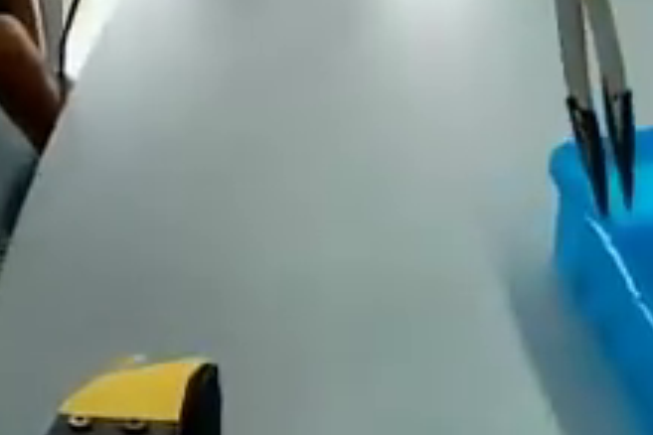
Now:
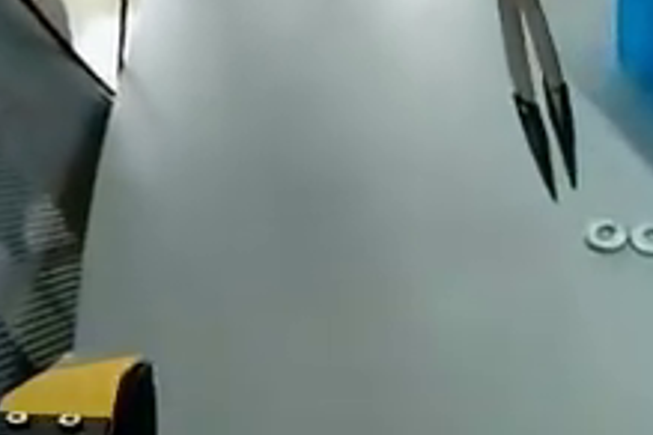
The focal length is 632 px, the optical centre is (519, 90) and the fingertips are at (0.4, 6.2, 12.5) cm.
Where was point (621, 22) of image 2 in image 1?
[560, 220]
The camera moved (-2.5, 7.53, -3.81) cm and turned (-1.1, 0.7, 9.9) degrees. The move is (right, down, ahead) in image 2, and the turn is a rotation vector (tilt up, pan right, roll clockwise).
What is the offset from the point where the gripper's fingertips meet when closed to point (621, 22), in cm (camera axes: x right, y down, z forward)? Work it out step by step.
Match in image 1: (560, 220)
Lens distortion: small
Without the rotation = (560, 220) rotated by (1.1, -0.7, -9.9) degrees = (573, 199)
Shift in y = 199 - 22 = 177 px
Pixels from centre = 199 - 90 = 109 px
Depth = (focal length · move down - pixels from centre · move ahead) / shift = (632 · 7.53 - 109 · (-3.81)) / 177 = (4758.96 - (-415.29)) / 177 = 5174.25 / 177 = 29.2 cm
Right of the camera = (x - centre x) · depth / focal length = (621 - 519) · 29.2 / 632 = 4.7 cm
Down from the camera = (y - centre y) · depth / focal length = (22 - 90) · 29.2 / 632 = -3.1 cm
From the fingertips = (right, down, depth) - fingertips = (4.7, -3.1, 29.2) - (0.4, 6.2, 12.5) = (4.3, -9.3, 16.7) cm
Between the fingers? no
